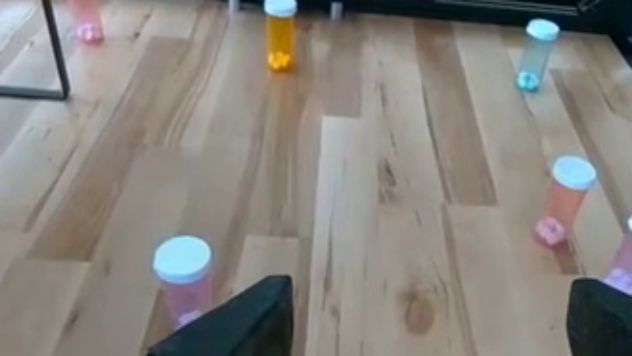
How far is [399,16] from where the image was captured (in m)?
0.68

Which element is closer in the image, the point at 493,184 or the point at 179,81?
the point at 493,184

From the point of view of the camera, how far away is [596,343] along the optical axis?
9.0 centimetres

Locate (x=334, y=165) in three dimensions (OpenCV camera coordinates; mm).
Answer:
(15, -9, 476)

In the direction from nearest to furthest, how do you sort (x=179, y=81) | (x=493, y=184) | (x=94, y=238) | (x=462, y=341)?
(x=462, y=341) → (x=94, y=238) → (x=493, y=184) → (x=179, y=81)

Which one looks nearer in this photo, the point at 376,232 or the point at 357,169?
the point at 376,232

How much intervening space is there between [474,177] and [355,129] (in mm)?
106

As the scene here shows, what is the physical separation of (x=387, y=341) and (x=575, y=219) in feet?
0.60

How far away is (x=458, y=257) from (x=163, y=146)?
23.8 centimetres

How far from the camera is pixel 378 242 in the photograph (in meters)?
0.41

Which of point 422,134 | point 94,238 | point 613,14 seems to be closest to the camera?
point 94,238

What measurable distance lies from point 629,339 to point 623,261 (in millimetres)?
328

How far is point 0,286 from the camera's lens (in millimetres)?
381

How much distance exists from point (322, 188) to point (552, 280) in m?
0.17

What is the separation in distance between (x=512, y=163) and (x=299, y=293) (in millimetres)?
214

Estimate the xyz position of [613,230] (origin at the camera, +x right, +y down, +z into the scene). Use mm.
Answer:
(216, 38, 428)

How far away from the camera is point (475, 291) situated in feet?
1.25

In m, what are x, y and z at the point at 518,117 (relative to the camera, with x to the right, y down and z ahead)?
(0.181, -0.054, 0.539)

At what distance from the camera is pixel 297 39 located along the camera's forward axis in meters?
0.63

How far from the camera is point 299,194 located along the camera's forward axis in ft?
1.47

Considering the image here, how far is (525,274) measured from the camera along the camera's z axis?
39.4 cm

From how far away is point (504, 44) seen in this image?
64.4 cm
